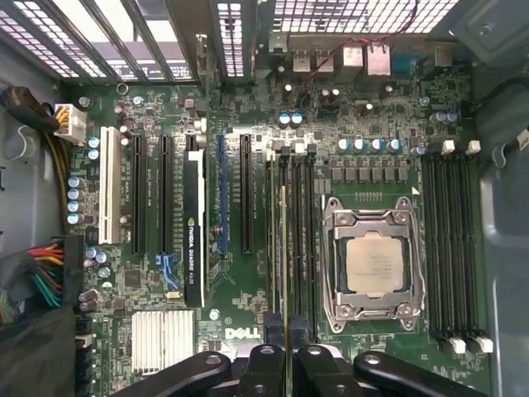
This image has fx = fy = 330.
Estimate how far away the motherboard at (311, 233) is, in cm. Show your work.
Real span: about 30.5 cm
Endpoints: (85, 237), (480, 231)
Span in pixels = sqrt((480 - 85)^2 + (237 - 231)^2) = 395 px
Depth = focal length * real span / span in pixels = 330 * 30.5 / 395 = 25.5 cm
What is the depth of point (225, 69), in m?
0.234
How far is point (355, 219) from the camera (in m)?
0.252
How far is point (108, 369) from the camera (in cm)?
24.1
